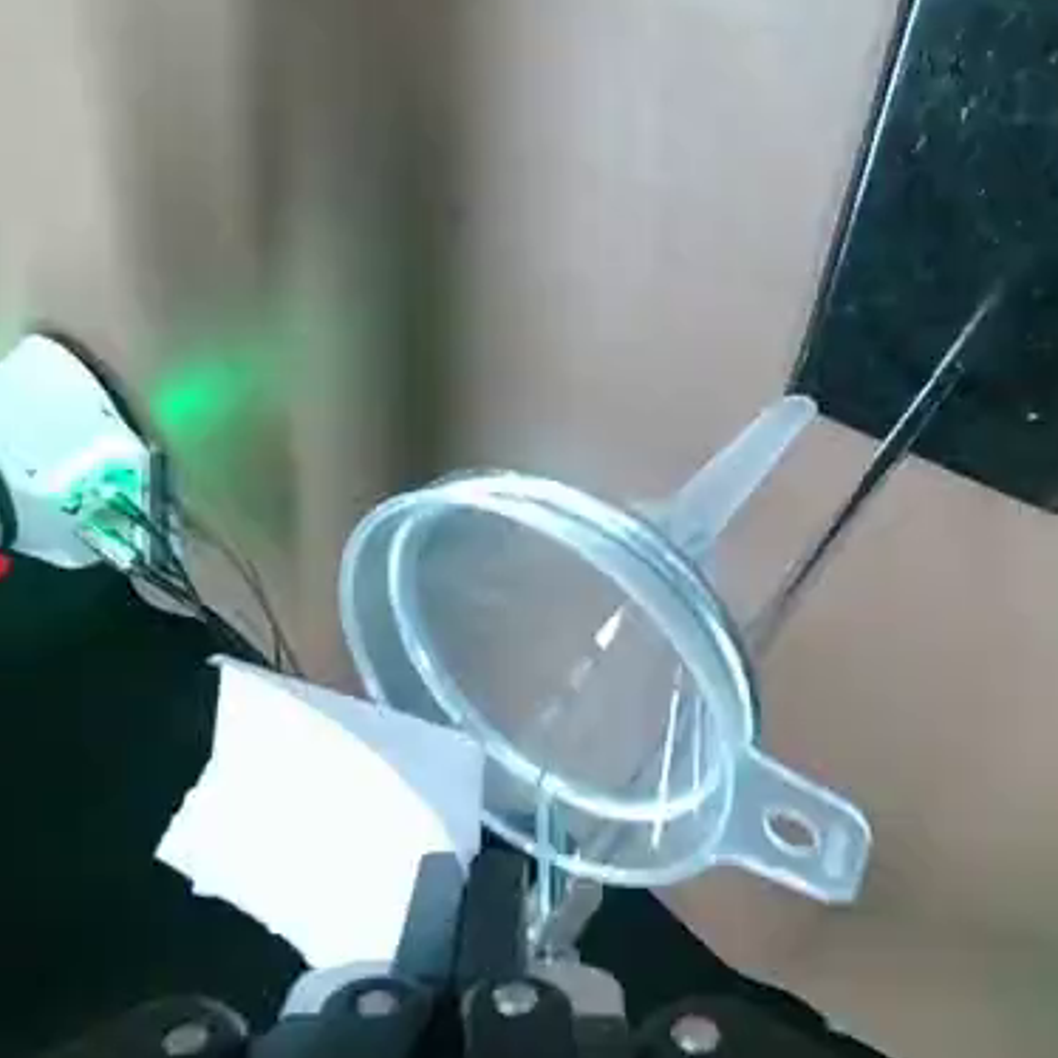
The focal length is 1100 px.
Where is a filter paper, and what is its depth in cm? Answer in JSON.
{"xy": [312, 801], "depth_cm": 17.8}
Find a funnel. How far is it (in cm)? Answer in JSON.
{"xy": [536, 657], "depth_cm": 23.5}
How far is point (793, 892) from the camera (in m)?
0.742
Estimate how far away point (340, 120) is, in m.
0.604
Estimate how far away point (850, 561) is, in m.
0.568
